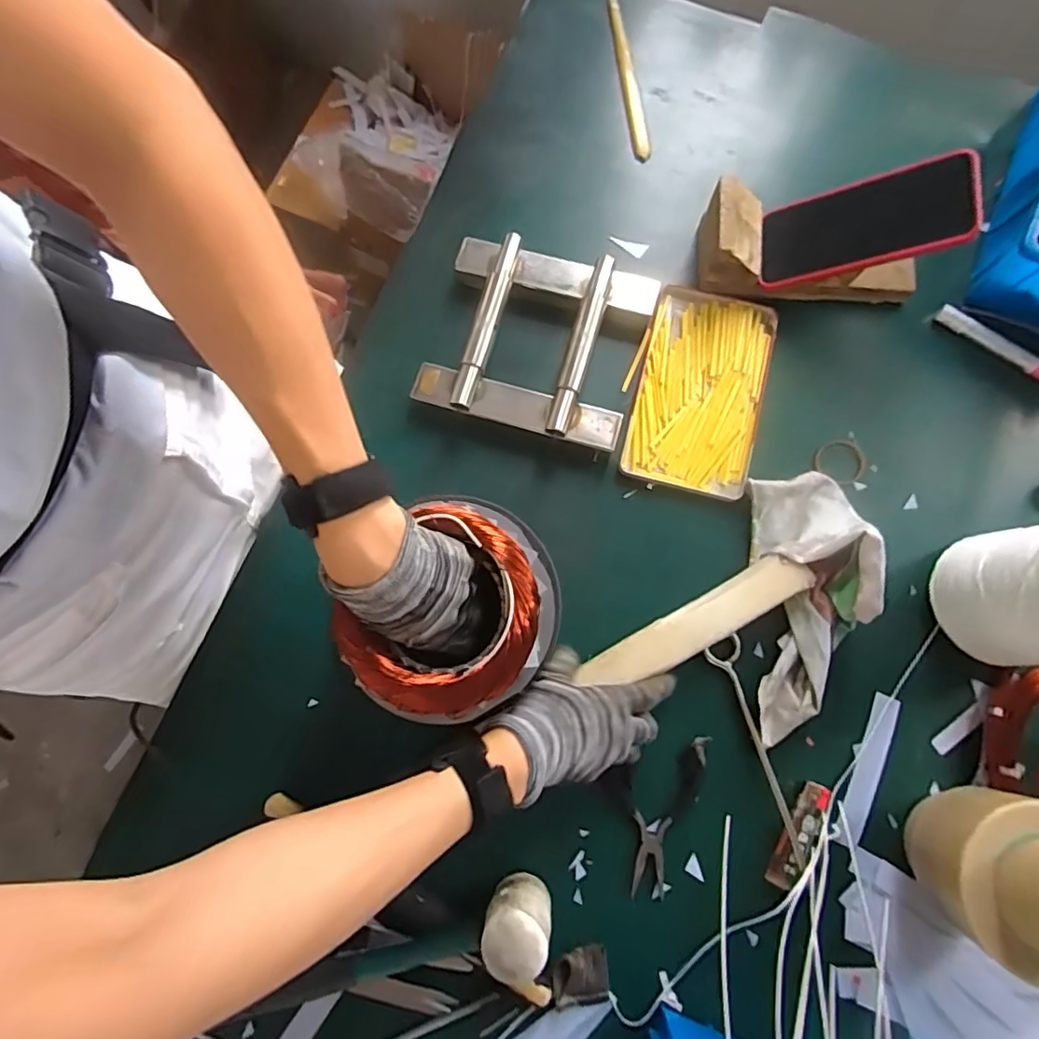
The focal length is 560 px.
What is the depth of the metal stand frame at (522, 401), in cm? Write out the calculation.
Opposite edges: (417, 371), (621, 430)
Physical size ≈ 20.0 cm
Apparent size = √((621 − 417)² + (430 − 371)²) = 212 px
Depth = focal length × physical size ÷ apparent size = 560 × 20.0 ÷ 212 = 52.8 cm
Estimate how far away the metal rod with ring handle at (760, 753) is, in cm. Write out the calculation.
Opposite edges: (730, 637), (805, 865)
Physical size ≈ 20.2 cm
Apparent size = √((805 − 730)² + (865 − 637)²) = 240 px
Depth = focal length × physical size ÷ apparent size = 560 × 20.2 ÷ 240 = 47.1 cm
